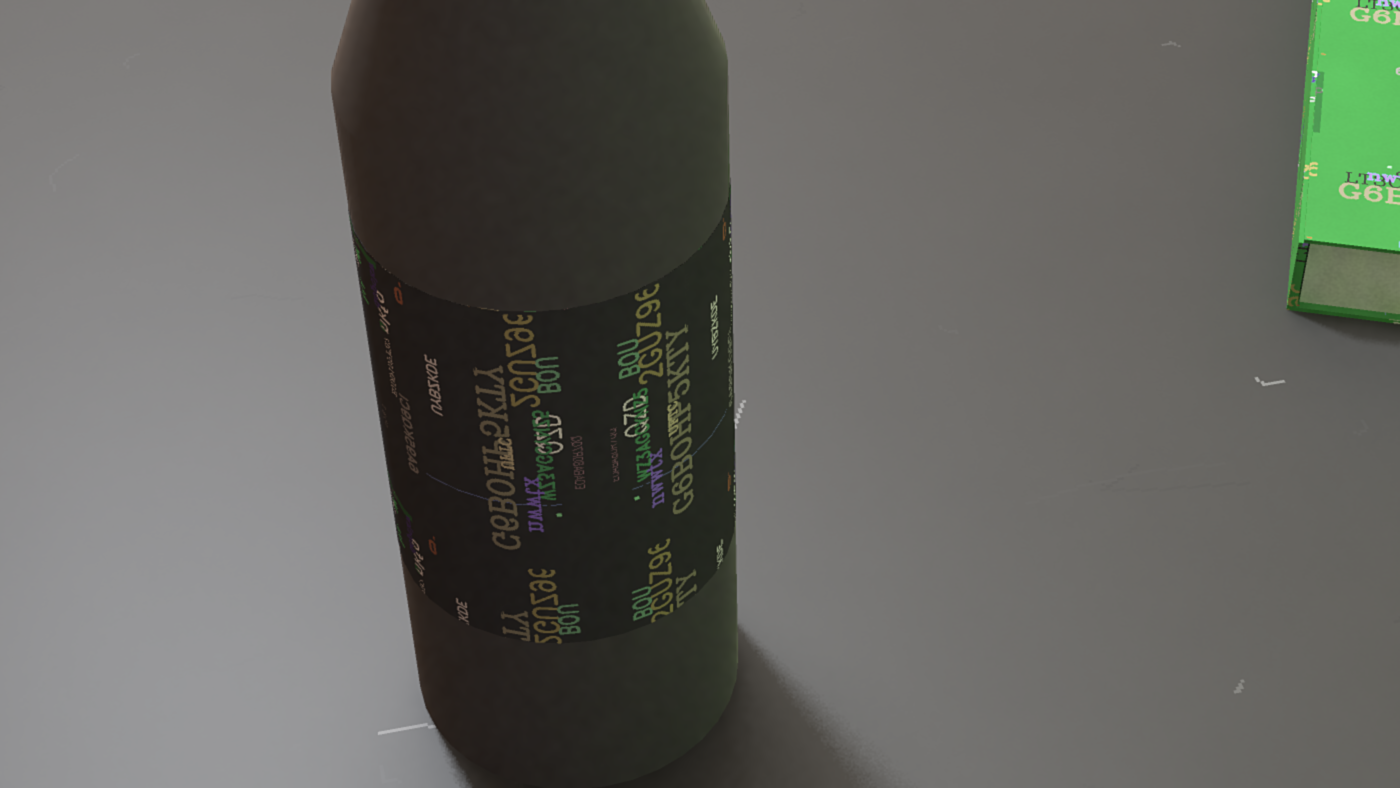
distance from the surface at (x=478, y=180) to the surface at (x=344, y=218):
0.219 meters.
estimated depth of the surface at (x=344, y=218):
0.579 meters.
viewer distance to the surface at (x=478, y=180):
0.365 meters.
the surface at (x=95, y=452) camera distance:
0.526 meters.
